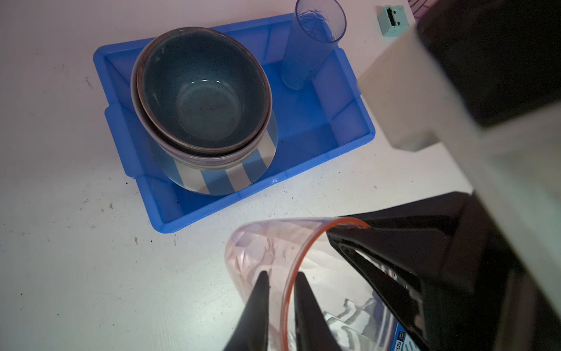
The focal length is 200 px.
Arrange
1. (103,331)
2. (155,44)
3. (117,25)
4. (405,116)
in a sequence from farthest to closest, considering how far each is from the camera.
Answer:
(117,25), (103,331), (155,44), (405,116)

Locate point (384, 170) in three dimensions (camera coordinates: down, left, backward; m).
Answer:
(-0.003, -0.235, -0.452)

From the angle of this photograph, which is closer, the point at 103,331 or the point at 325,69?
the point at 103,331

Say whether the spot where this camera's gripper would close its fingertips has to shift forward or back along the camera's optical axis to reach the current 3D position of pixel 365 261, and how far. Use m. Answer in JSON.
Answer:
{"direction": "forward", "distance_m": 0.032}

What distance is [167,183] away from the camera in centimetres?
31.0

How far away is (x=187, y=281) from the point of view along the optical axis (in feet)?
1.05

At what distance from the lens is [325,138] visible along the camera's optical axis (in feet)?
1.39

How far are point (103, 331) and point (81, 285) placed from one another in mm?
69

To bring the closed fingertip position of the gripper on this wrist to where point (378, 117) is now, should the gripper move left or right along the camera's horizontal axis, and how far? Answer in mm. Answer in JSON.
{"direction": "right", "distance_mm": 32}

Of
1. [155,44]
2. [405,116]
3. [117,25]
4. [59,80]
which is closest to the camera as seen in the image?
[405,116]

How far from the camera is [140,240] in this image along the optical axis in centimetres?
31.2

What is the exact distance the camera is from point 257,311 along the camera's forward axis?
0.225 ft

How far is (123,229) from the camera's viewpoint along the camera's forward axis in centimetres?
30.9

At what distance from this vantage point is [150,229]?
1.044ft

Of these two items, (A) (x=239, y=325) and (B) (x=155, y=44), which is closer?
(A) (x=239, y=325)

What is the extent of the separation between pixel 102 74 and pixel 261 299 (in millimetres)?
324

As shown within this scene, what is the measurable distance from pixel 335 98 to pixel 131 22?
406 mm

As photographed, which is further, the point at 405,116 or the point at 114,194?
the point at 114,194

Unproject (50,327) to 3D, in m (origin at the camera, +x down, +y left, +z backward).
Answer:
(0.199, 0.319, -0.270)

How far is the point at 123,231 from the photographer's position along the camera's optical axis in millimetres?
309

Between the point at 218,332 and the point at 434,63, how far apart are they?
1.333ft

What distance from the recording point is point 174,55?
230mm

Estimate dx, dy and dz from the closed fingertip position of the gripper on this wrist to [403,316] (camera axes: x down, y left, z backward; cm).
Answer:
(2.4, -6.8, -1.4)

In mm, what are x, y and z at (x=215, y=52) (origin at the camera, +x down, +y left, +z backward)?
(-143, 86, -252)

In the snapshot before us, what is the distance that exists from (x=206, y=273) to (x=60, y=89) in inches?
14.49

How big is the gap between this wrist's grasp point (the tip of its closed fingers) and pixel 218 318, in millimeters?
305

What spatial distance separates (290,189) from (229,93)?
0.20 meters
